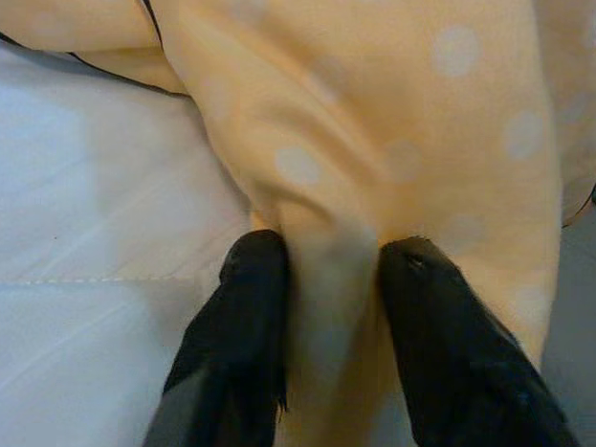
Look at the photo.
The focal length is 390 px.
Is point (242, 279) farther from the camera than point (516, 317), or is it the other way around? point (516, 317)
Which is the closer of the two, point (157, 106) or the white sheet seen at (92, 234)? the white sheet seen at (92, 234)
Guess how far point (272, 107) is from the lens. approximately 8.6 centimetres
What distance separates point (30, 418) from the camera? approximately 8.8 centimetres
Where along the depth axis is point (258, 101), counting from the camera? approximately 8.6 centimetres
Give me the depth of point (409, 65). approximately 8.3 centimetres
